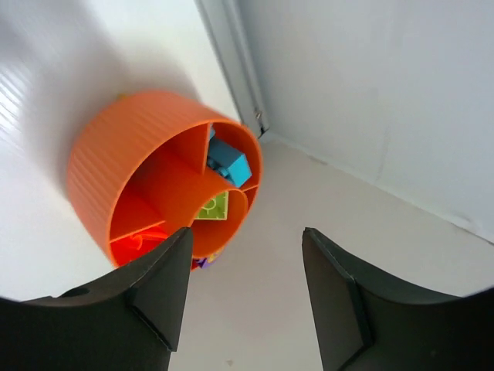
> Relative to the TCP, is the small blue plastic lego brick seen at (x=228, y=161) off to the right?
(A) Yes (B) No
B
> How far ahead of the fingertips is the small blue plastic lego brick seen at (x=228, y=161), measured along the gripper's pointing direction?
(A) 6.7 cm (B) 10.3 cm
B
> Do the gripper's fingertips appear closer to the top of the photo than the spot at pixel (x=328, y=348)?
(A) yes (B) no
A
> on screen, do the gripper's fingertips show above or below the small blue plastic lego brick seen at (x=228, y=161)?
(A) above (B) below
B
